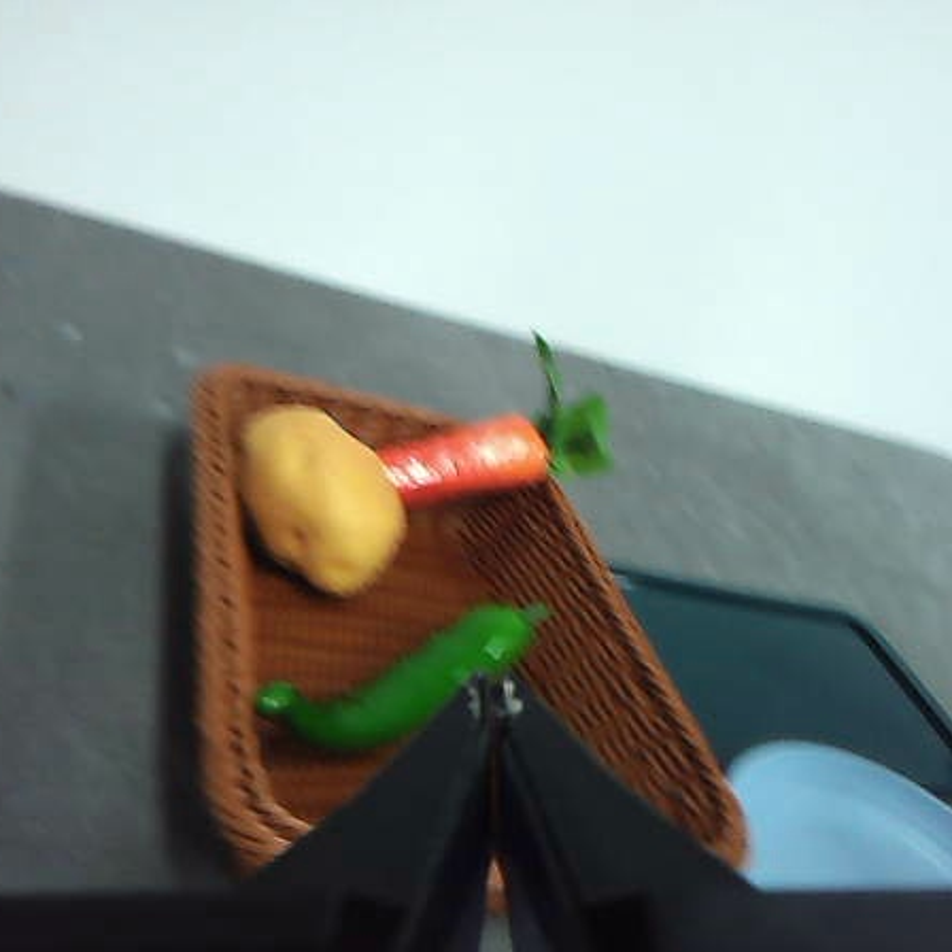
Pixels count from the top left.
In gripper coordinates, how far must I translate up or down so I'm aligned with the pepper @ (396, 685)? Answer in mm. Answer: It's 123mm down.
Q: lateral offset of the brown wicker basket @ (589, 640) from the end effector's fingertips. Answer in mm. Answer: Maybe 42mm right.
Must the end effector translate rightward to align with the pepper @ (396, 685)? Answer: No.
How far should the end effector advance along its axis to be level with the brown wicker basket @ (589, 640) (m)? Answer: Around 0.285m forward.
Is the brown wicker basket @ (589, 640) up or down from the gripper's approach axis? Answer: Go down.
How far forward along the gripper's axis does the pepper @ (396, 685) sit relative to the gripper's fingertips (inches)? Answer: 8.7in or so.
